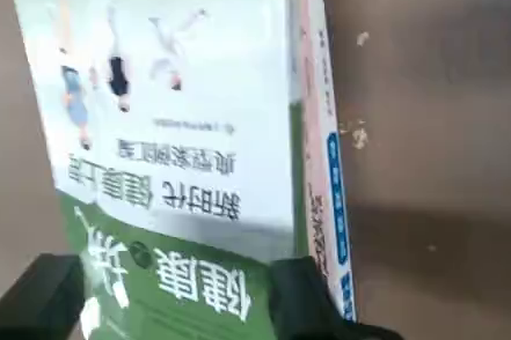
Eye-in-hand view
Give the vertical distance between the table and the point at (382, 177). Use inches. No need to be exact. 0
